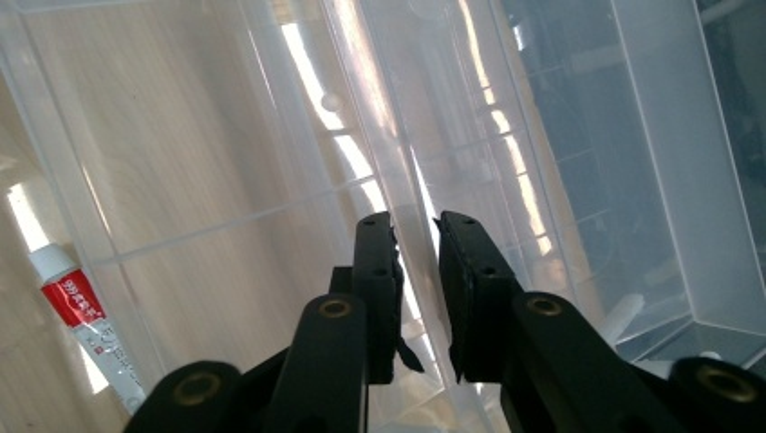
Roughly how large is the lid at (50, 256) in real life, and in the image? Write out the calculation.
Actual size ≈ 1.7 cm
Endpoints: (45, 245), (59, 275)
Apparent size = sqrt((59 - 45)^2 + (275 - 245)^2) = 33 px
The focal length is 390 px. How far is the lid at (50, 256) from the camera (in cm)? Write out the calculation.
Distance from the camera = focal length * actual size / apparent size = 390 * 1.7 / 33 = 20.1 cm
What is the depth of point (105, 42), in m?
0.231
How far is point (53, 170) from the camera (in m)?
0.219
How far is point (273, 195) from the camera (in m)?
0.261
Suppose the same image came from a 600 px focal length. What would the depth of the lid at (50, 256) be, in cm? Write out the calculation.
Distance from the camera = focal length * actual size / apparent size = 600 * 1.7 / 33 = 30.9 cm
